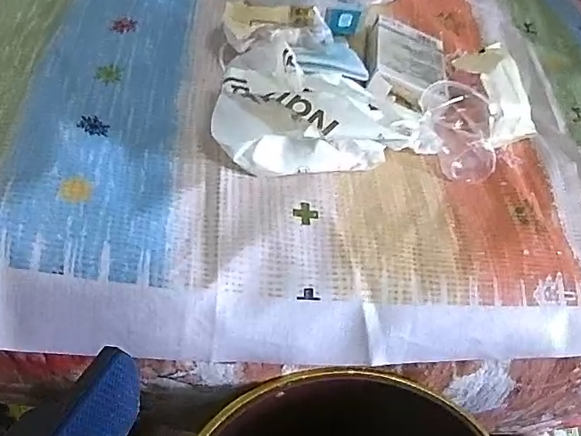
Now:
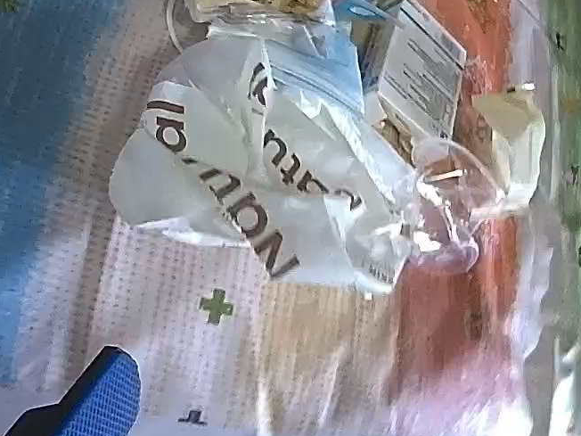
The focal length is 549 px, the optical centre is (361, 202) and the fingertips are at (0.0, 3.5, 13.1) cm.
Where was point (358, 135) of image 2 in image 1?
[373, 97]
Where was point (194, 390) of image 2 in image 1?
[304, 272]
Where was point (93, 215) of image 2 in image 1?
[205, 174]
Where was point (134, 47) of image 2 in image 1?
[204, 87]
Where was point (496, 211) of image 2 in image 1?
[508, 138]
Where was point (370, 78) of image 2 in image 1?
[371, 68]
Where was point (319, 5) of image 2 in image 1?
[313, 17]
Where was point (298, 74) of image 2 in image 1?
[315, 62]
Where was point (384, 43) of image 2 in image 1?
[375, 46]
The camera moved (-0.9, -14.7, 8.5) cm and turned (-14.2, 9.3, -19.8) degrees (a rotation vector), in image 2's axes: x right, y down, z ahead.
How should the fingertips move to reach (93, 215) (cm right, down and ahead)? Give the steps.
Same point in image 1: (205, 174)
Lens distortion: noticeable, but triangulation still works here
Without the rotation = (205, 174) rotated by (14.2, -9.3, 19.8) degrees = (139, -46)
Parallax in y = -46 − 215 = -261 px
Pixels from centre = -46 − 202 = -248 px
Depth = (focal length × move down − pixels from centre × move ahead) / parallax = (549 × (-14.7) − (-248) × 8.5) / (-261) = (-8070.3 − (-2108)) / (-261) = -5962.3 / (-261) = 22.8 cm
Right of the camera ≈ -12.2 cm
Down from the camera ≈ 0.6 cm
Offset = (right, down, depth) − fingertips = (-12.2, 0.6, 22.8) − (0.0, 3.5, 13.1) = (-12.2, -2.9, 9.7) cm
Is that point where the fingertips would close? no
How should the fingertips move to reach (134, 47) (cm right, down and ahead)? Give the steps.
Same point in image 1: (204, 87)
Lens distortion: noticeable, but triangulation still works here
Without the rotation = (204, 87) rotated by (14.2, -9.3, 19.8) degrees = (165, -149)
Parallax in y = -149 − 47 = -196 px
Pixels from centre = -149 − 202 = -351 px
Depth = (focal length × move down − pixels from centre × move ahead) / parallax = (549 × (-14.7) − (-351) × 8.5) / (-196) = (-8070.3 − (-2983.5)) / (-196) = -5086.8 / (-196) = 26.0 cm
Right of the camera ≈ -11.9 cm
Down from the camera ≈ -8.1 cm
Offset = (right, down, depth) − fingertips = (-11.9, -8.1, 26.0) − (0.0, 3.5, 13.1) = (-11.9, -11.6, 12.9) cm
Is that point where the fingertips would close? no
